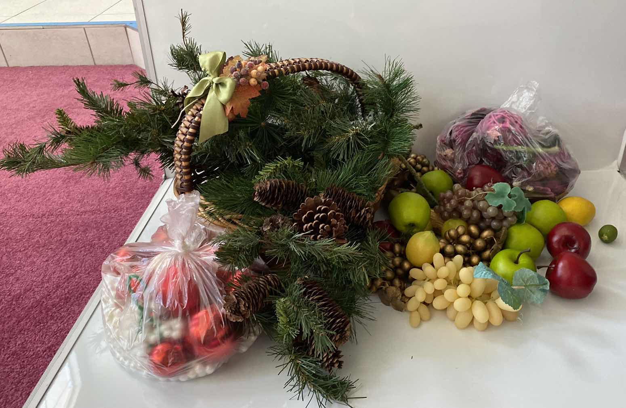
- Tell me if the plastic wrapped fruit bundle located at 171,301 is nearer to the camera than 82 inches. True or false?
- True
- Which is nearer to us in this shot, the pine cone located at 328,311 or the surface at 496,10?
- The pine cone located at 328,311
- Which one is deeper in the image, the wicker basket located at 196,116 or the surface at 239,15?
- The surface at 239,15
